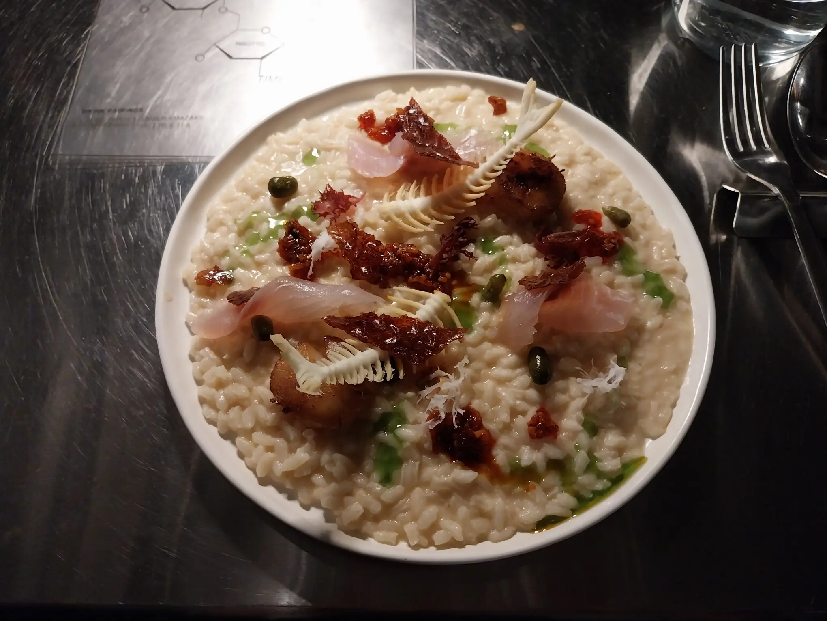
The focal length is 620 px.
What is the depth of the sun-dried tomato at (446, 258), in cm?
27.0
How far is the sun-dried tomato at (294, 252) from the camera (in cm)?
27.0
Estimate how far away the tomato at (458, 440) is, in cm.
20.8
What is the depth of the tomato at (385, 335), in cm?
21.3
